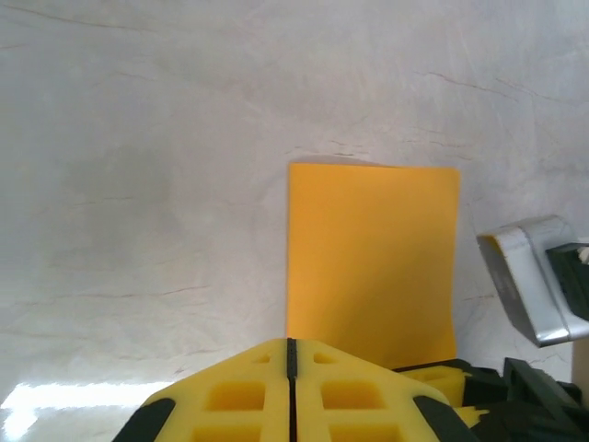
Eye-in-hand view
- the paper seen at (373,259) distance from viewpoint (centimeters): 17
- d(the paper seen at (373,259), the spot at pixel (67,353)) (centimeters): 13
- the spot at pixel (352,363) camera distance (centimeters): 7
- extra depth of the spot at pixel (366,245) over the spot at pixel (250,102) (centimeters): 3
